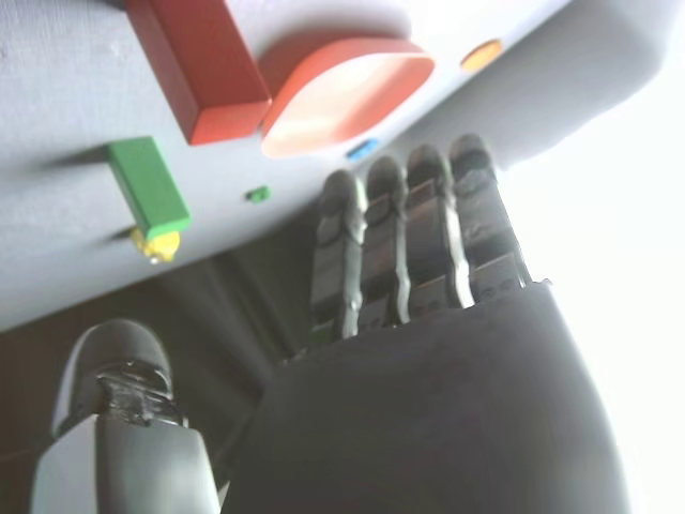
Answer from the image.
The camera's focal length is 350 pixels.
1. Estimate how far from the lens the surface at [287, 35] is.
Approximately 7.8 inches.
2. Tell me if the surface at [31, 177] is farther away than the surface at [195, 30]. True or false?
True.
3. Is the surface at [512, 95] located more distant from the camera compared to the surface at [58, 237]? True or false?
True.
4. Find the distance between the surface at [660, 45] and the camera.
Approximately 12.2 inches.
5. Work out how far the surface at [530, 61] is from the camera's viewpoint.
Approximately 14.8 inches.
